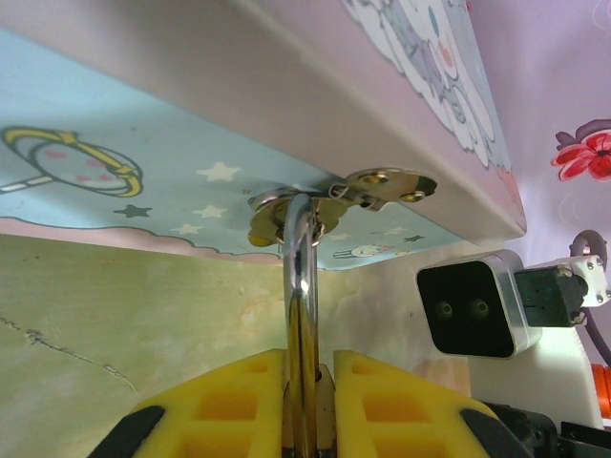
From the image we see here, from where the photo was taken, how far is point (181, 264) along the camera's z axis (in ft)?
0.389

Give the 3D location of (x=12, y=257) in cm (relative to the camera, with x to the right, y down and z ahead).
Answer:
(-6.6, 0.6, 8.4)

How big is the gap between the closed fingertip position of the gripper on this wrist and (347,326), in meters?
0.095

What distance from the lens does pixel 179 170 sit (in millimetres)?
62

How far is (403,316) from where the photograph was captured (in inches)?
9.35

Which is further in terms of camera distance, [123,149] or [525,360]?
[525,360]

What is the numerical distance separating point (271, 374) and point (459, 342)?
0.120 meters

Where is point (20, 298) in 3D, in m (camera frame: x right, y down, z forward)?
(-0.065, 0.016, 0.084)

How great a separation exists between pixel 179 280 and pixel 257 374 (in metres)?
0.052

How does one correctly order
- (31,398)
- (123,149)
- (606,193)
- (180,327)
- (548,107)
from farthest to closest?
(548,107) > (606,193) > (180,327) > (31,398) > (123,149)

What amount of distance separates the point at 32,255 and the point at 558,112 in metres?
0.662

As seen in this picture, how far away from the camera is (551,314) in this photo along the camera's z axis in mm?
142

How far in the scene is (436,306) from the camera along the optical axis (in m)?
0.174

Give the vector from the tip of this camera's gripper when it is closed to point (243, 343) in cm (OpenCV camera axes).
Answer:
(-2.3, 1.1, 3.8)

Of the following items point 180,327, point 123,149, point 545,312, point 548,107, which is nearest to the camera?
point 123,149

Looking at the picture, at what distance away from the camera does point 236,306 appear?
5.25 inches

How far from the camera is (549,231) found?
1.814 ft

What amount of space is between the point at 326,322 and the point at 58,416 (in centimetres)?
11.0

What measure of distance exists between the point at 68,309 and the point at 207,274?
0.043 m

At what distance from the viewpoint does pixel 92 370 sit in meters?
0.093

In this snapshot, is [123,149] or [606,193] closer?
[123,149]

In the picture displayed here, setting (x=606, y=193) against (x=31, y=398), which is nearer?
(x=31, y=398)

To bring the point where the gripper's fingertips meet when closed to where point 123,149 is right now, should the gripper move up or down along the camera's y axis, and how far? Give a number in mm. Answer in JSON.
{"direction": "up", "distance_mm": 41}

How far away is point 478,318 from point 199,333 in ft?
0.373

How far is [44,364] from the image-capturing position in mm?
86

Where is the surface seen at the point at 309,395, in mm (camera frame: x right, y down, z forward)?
(1, 30, 67)

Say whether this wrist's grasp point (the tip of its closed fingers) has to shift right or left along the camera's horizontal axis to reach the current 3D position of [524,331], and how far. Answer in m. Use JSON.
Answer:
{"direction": "right", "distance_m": 0.087}
